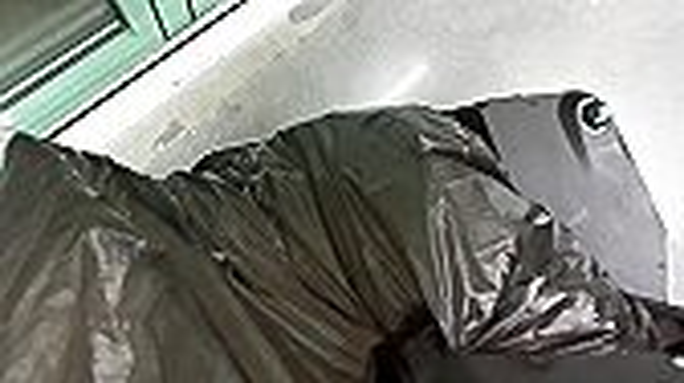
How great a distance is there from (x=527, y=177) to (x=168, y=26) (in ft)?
2.194

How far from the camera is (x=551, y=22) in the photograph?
0.977 meters

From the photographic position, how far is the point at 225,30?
0.752 metres

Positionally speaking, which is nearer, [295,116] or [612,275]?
[612,275]

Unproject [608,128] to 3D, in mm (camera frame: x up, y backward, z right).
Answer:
(102, -593, 429)

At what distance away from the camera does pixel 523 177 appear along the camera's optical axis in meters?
0.543

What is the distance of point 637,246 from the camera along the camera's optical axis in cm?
55.2

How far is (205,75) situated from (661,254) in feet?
2.809

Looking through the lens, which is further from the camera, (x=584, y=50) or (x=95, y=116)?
(x=584, y=50)

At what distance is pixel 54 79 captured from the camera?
598 millimetres

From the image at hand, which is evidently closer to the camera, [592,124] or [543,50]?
[592,124]

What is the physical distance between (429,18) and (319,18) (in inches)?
11.38

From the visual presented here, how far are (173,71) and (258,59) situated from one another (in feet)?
0.567

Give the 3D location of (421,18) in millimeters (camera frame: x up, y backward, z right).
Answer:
(433, -920, 198)

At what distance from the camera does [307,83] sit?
803 millimetres

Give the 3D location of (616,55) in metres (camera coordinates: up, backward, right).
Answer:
(0.361, -0.974, 0.726)

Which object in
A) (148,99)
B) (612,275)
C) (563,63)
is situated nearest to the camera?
(612,275)

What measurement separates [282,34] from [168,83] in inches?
10.31

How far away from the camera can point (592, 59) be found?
96.7cm

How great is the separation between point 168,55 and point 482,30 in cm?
75.2

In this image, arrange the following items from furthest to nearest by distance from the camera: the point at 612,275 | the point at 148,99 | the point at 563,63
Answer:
1. the point at 563,63
2. the point at 148,99
3. the point at 612,275

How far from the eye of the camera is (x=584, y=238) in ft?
1.763

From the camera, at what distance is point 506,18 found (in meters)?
0.966
